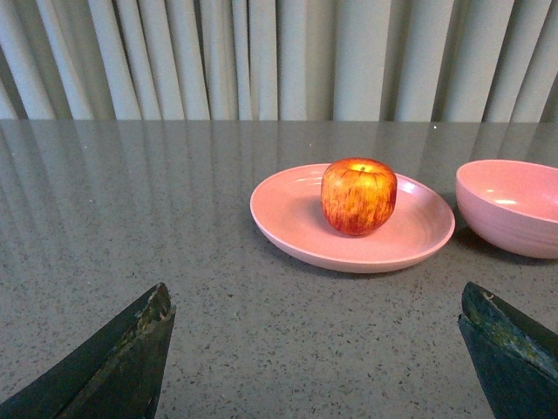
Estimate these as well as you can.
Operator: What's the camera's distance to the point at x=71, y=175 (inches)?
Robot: 18.5 in
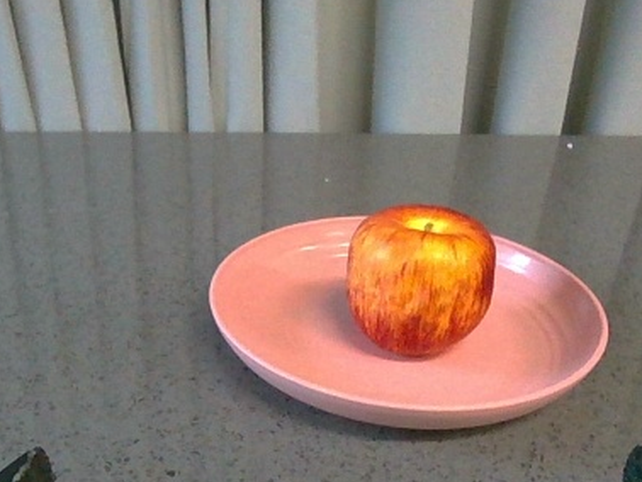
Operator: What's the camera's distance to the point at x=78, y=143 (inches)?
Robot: 26.8 in
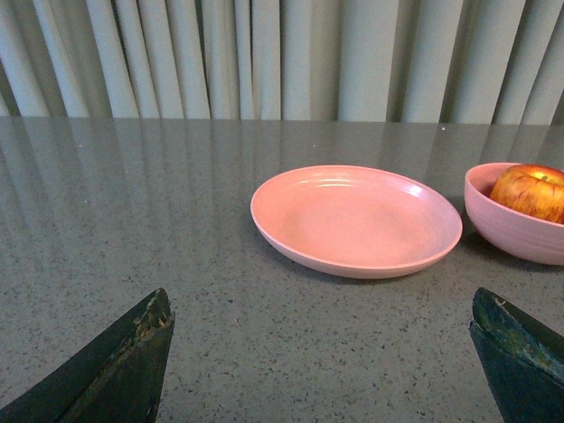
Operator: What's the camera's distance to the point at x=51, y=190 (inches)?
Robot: 17.0 in
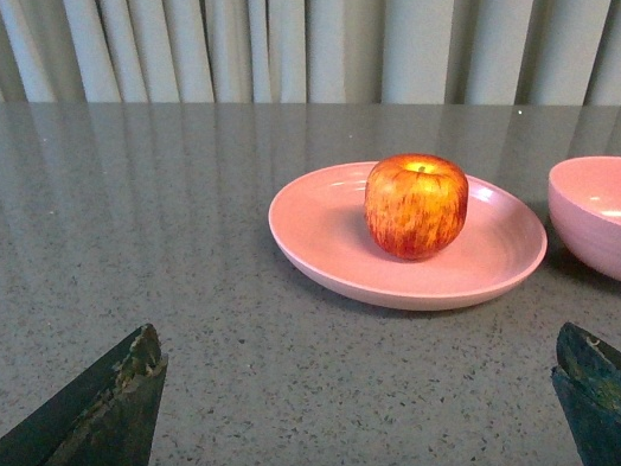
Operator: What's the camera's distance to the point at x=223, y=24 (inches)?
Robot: 25.1 in
